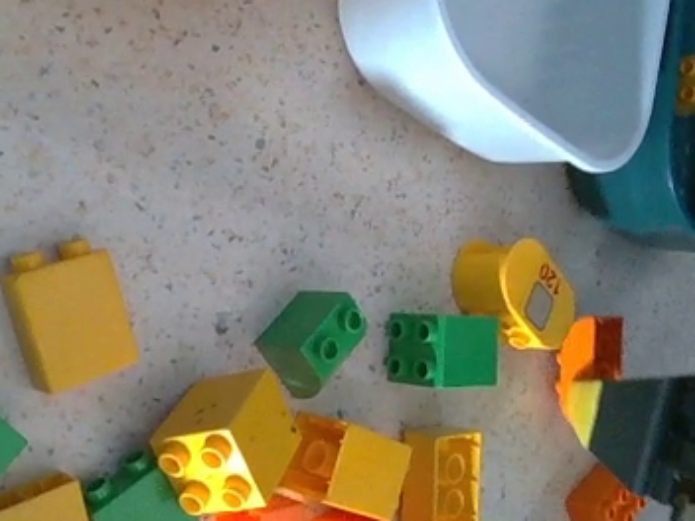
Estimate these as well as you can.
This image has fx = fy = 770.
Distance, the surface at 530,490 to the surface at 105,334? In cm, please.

27 cm.

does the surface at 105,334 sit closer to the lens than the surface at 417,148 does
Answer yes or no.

Yes.

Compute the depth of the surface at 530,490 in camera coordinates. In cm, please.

42 cm.

